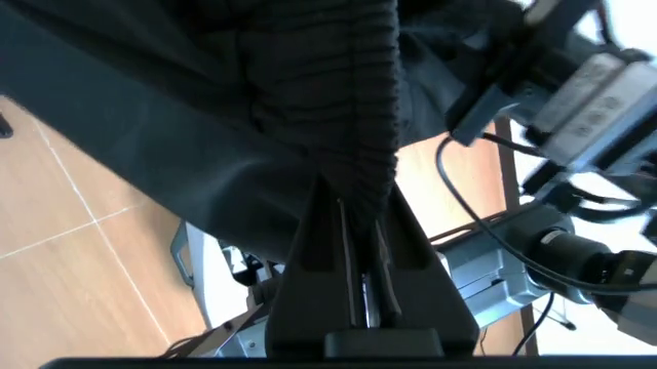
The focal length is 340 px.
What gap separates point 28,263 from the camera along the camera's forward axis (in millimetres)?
1046

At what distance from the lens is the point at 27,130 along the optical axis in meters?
1.000

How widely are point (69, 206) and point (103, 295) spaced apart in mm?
323

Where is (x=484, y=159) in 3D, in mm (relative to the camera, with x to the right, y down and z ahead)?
(737, -115, 1566)

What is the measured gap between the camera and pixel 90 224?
1086mm

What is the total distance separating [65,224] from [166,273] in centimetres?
34.9

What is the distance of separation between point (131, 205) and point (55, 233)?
0.771 ft

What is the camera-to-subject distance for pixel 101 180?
1.079 m

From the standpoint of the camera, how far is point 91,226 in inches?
42.80

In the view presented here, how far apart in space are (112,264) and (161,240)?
0.571 feet

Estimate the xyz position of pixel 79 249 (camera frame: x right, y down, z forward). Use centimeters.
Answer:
(-80.7, 21.6, 108.5)

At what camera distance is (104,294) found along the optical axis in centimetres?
113.2

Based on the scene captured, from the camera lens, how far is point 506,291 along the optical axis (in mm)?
440

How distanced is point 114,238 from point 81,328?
0.336m

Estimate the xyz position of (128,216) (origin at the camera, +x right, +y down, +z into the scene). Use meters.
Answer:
(-0.663, 0.111, 1.119)

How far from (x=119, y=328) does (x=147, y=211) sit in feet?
1.424

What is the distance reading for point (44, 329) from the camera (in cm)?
109.4

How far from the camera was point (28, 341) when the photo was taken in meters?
1.086
